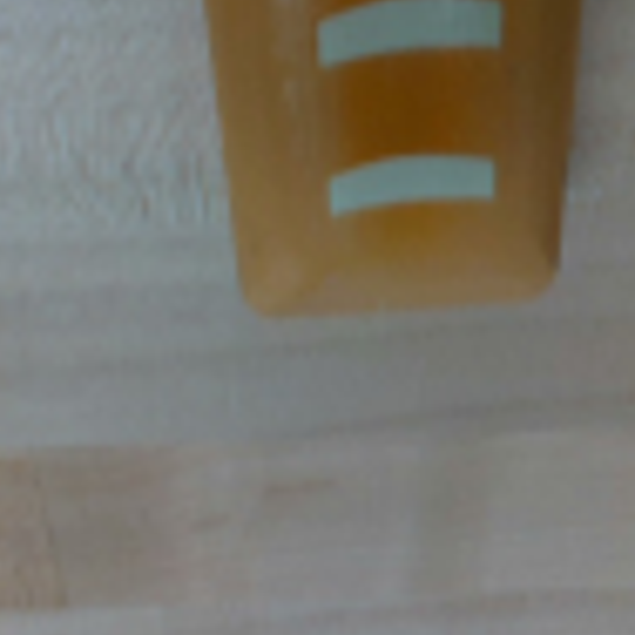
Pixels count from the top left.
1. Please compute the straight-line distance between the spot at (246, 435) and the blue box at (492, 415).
I can't see the blue box here.
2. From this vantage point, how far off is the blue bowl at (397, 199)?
No blue bowl in view, so I can't say.
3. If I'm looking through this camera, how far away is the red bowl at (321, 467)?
I can't see the red bowl here.
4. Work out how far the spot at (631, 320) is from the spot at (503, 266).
Around 45 millimeters.
